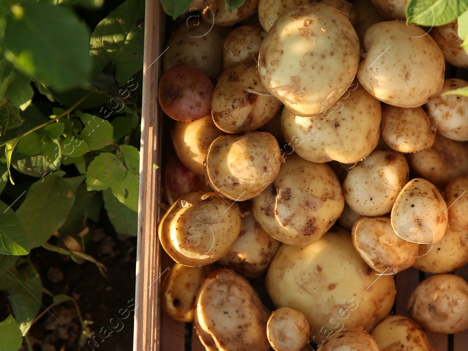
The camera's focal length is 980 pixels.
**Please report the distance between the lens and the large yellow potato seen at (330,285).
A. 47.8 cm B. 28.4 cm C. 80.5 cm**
C. 80.5 cm

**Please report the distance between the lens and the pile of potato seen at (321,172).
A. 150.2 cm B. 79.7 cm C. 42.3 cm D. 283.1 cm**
B. 79.7 cm

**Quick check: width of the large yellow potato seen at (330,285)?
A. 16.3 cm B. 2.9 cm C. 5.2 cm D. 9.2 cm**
D. 9.2 cm

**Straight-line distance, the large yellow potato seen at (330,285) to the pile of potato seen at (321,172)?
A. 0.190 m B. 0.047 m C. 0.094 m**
C. 0.094 m

